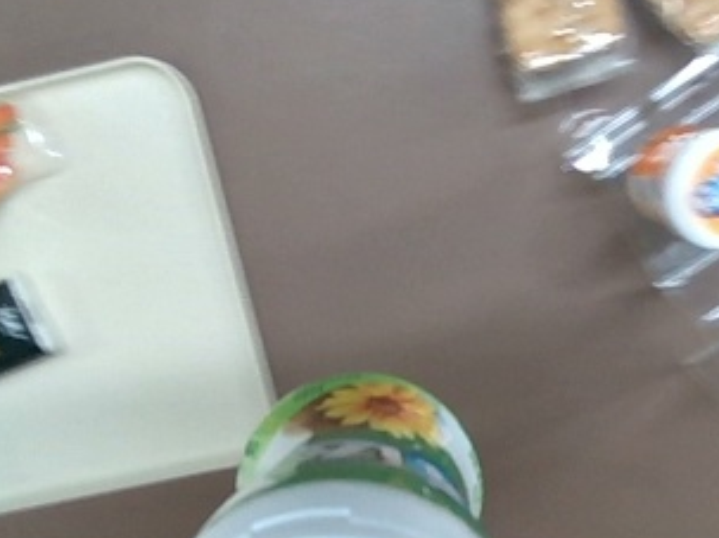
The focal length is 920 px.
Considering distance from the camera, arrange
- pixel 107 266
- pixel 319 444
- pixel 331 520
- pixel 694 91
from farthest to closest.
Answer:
pixel 107 266, pixel 694 91, pixel 319 444, pixel 331 520

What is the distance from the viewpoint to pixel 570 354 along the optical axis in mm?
595

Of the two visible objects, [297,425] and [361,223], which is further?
[361,223]

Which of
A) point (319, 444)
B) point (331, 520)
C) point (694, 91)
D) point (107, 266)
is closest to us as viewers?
point (331, 520)

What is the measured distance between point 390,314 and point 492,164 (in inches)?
4.56

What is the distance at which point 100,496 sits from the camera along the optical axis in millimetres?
628

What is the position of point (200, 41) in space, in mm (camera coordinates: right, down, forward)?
(-96, -138, 577)

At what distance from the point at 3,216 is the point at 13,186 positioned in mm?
22

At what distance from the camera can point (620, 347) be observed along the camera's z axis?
59.2 centimetres

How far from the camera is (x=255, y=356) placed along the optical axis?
1.983ft

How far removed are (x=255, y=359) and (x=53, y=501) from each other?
17.6cm

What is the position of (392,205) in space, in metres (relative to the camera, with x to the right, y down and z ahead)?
(0.022, -0.040, 0.586)

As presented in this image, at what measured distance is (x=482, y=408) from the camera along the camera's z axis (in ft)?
1.985

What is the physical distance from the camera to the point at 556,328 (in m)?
0.593

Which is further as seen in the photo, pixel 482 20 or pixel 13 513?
pixel 13 513

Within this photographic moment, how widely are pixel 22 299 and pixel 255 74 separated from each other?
0.202m

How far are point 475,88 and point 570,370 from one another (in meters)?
0.193

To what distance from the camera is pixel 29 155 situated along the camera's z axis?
58.9 cm

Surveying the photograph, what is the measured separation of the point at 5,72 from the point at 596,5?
1.170 ft

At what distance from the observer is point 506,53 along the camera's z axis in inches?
22.31

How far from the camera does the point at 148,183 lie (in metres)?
0.590

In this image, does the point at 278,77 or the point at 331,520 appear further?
the point at 278,77

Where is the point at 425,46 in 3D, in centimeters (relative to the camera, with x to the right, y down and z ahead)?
(4.1, -13.5, 57.0)
